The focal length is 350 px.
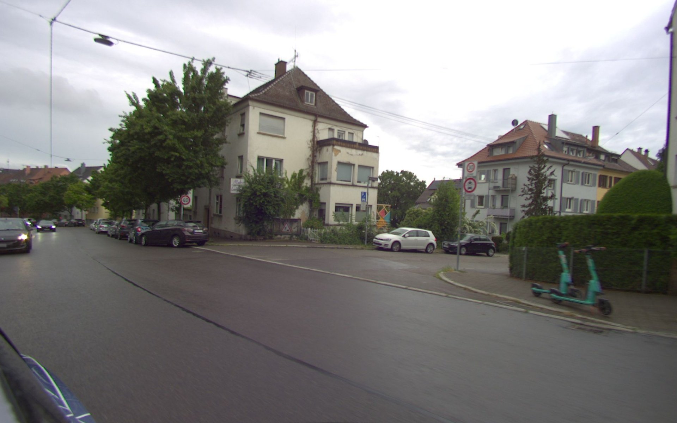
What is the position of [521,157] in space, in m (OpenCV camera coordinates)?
(19.75, -5.36, 36.89)

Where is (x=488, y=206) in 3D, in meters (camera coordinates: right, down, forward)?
(18.02, -0.41, 40.96)

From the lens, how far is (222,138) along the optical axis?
2883 cm

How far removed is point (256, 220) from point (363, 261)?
971cm

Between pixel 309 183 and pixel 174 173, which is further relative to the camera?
pixel 309 183

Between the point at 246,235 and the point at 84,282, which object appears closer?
the point at 84,282

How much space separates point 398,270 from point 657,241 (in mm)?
7335

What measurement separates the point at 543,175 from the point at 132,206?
46.9 meters

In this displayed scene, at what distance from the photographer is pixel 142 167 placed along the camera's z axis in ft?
71.6

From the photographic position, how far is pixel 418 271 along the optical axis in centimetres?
1389

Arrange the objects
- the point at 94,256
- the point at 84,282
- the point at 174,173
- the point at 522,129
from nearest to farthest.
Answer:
the point at 84,282, the point at 94,256, the point at 174,173, the point at 522,129

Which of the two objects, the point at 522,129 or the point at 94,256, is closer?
the point at 94,256

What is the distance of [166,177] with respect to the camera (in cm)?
2399

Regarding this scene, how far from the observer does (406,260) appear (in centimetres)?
1752

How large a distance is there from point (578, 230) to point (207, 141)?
19939 millimetres

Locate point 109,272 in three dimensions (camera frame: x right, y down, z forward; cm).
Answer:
(-612, 165, 962)

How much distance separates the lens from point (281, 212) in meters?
23.1

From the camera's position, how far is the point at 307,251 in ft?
59.6

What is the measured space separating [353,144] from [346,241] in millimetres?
7698

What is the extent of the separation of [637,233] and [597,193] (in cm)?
3844

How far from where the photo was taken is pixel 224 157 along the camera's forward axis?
27267 mm

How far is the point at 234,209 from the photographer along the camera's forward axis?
2528cm

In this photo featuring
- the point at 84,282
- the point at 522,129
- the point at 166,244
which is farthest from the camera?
the point at 522,129
